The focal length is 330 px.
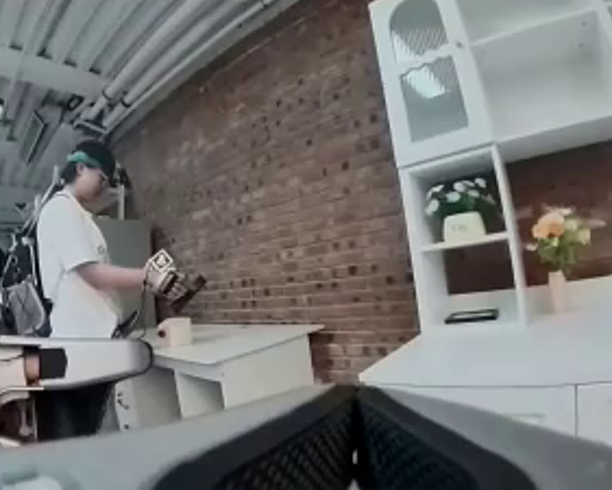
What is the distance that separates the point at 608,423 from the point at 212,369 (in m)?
1.074

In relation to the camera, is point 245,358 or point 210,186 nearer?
point 245,358

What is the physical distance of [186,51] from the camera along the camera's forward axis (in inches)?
77.73

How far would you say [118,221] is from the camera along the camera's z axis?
2.273 meters

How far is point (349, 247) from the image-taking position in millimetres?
1434

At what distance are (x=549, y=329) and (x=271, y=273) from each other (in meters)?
1.321

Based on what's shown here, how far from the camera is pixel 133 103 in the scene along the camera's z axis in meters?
2.474

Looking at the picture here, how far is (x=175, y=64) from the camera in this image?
2110 millimetres

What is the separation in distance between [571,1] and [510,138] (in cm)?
63.0

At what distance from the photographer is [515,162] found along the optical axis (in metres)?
0.988

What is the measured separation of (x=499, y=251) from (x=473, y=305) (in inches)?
8.64

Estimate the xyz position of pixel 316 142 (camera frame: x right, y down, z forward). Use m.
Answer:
(0.046, -0.499, 1.554)

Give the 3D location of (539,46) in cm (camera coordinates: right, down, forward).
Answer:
(71.4, -62.1, 76.1)

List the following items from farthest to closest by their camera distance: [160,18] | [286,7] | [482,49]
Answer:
[160,18]
[286,7]
[482,49]

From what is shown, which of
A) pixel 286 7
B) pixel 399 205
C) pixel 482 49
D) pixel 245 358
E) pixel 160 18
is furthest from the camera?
pixel 160 18

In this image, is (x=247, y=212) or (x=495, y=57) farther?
(x=247, y=212)

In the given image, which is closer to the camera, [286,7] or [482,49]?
[482,49]

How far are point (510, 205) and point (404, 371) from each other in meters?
0.522

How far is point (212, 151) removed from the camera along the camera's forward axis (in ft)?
6.831

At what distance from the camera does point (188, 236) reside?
222.6cm

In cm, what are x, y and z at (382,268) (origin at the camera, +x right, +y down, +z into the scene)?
(31.4, 10.2, 133.7)

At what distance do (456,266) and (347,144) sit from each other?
0.730 metres

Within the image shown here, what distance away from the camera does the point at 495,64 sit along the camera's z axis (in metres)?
0.876
